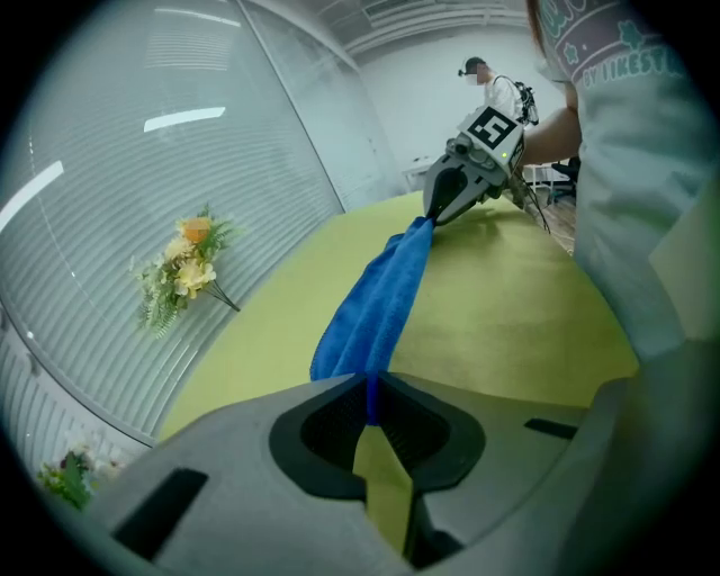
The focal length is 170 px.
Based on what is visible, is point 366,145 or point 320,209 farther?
point 366,145

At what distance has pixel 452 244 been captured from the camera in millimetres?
241

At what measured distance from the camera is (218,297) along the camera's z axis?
32.3 cm

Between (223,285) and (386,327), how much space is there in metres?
0.42

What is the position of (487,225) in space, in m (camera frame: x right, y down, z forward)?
(0.214, -0.110, 0.247)

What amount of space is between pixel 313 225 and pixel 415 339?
2.080 ft

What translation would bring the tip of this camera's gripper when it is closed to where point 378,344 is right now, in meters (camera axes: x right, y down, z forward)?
(0.003, -0.011, 0.016)

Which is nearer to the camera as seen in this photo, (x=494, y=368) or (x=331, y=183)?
(x=494, y=368)

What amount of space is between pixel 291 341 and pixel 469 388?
0.669 ft

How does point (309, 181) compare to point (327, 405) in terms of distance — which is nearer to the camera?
point (327, 405)

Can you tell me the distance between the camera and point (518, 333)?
11.2 cm

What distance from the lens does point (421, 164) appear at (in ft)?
6.35

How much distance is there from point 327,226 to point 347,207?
1.012 ft

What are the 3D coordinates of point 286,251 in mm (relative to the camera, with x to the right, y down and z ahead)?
(-258, -125, 528)

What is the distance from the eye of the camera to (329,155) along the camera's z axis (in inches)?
29.05

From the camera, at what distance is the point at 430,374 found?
4.79 inches

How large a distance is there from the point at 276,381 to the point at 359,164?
4.404ft

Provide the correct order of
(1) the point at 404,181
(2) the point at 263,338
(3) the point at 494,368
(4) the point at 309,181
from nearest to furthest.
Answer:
1. (3) the point at 494,368
2. (2) the point at 263,338
3. (4) the point at 309,181
4. (1) the point at 404,181

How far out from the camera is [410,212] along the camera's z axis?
0.42 m

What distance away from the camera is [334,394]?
7.9cm

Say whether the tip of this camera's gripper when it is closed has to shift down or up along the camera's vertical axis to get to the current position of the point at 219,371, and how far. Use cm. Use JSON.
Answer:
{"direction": "down", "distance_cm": 8.1}

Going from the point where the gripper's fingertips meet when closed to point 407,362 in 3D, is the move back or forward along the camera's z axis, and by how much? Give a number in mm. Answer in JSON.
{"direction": "forward", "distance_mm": 26}

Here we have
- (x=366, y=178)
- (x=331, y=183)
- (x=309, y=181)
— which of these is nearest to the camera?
(x=309, y=181)

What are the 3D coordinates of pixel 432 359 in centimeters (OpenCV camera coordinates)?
(5.7, 5.9, 13.0)

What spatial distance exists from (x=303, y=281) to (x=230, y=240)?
25.3cm

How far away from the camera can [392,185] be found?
5.768 ft

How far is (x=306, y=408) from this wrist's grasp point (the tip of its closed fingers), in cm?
5.7
